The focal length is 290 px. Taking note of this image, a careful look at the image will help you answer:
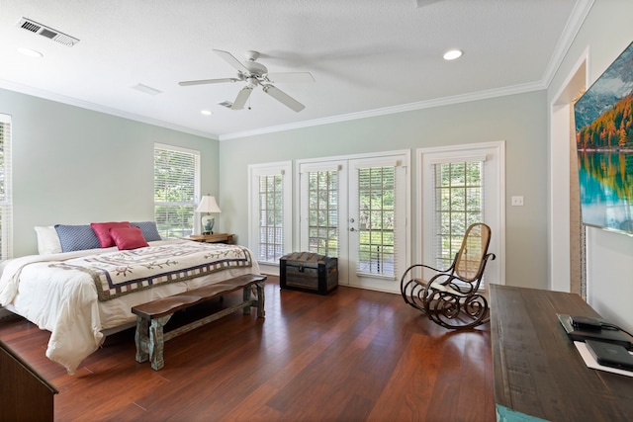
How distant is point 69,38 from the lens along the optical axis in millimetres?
2385

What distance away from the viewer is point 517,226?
341 cm

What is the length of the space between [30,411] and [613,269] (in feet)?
8.35

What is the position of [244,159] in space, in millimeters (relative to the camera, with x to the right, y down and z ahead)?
(-1392, -999, 5555)

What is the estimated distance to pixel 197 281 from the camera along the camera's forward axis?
10.1ft

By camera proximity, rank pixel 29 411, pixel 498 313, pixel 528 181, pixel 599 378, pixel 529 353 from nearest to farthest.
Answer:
pixel 29 411 → pixel 599 378 → pixel 529 353 → pixel 498 313 → pixel 528 181

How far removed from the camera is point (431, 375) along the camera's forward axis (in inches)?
84.2

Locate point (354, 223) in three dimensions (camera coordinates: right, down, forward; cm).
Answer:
(59, 20, 443)

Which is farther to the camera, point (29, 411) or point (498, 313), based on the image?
point (498, 313)

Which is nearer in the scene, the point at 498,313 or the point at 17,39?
the point at 498,313

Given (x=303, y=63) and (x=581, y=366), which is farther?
(x=303, y=63)

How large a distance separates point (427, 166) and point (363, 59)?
70.2 inches

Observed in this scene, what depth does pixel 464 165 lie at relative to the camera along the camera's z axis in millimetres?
3686

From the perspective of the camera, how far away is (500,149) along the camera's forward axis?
3.49m

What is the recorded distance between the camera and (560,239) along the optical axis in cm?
296

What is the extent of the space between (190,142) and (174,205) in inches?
47.5

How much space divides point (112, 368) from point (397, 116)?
423cm

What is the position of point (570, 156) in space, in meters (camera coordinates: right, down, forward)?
(2.56, -0.55, 2.89)

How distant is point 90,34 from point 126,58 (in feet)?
1.31

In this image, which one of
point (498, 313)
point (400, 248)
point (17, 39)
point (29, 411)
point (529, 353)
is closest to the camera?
point (29, 411)

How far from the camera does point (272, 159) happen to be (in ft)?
17.1

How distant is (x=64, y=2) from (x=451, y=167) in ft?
13.3

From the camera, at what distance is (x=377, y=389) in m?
1.97
